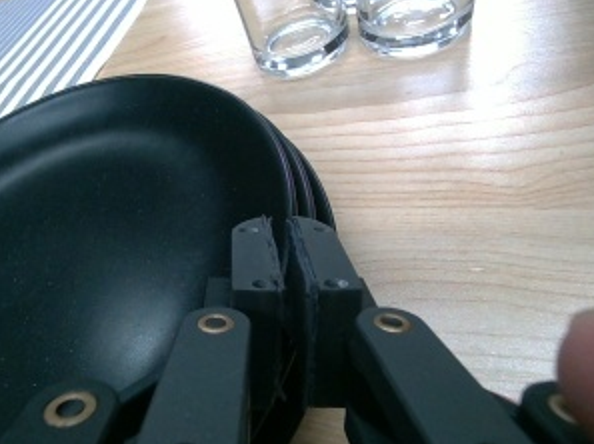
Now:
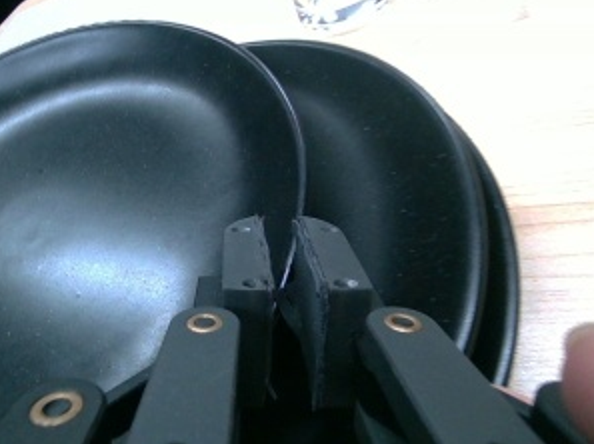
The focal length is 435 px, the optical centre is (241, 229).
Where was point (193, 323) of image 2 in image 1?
on the gripper
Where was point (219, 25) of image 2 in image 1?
[180, 52]
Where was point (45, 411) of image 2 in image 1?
on the gripper
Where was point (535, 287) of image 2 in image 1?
hidden
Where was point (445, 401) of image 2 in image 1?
on the gripper
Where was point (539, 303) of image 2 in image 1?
hidden
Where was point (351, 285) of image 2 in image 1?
on the gripper
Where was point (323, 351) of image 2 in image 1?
on the gripper
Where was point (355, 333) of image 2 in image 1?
on the gripper
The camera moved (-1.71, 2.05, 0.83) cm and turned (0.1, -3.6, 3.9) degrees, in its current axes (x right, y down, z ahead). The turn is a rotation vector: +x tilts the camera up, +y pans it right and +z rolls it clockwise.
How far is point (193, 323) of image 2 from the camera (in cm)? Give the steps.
Match in image 1: it moves with the camera, so can't triangulate
Depth ≈ 7.1 cm
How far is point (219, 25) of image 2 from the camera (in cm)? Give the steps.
Match in image 1: (180, 52)
Lens distortion: small
Without the rotation = (180, 52) rotated by (-0.1, 3.6, -3.9) degrees = (196, 58)
Shift in y = 58 - 25 = 33 px
Pixels from centre = 58 - 229 = -171 px
Depth = (focal length * move down - pixels from centre * move ahead) / shift = (435 * 2.05 - (-171) * 0.83) / 33 = (891.75 - (-141.93)) / 33 = 1033.68 / 33 = 31.3 cm
